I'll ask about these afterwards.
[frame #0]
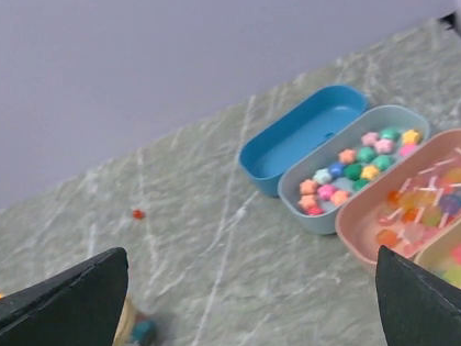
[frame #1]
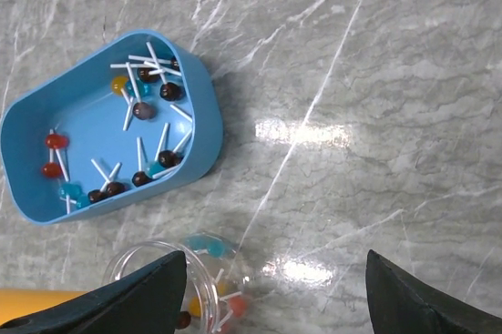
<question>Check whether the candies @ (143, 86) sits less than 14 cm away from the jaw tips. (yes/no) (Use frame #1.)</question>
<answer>no</answer>
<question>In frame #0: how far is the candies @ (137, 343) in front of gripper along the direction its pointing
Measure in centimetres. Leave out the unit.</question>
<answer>11</answer>
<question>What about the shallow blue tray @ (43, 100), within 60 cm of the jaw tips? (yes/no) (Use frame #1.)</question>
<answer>yes</answer>
